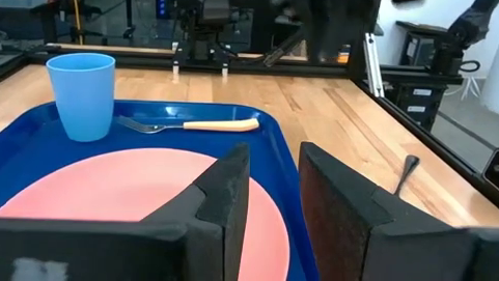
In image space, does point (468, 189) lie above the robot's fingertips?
No
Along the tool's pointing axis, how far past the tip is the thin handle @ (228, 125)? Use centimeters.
About 36cm
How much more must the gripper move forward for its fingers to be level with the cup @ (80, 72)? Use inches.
About 11in
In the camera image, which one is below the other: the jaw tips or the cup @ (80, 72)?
The jaw tips
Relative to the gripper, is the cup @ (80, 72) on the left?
Yes
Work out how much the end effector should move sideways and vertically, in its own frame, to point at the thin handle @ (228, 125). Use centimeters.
3cm left and 16cm down
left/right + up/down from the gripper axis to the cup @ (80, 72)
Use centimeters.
20cm left and 5cm down
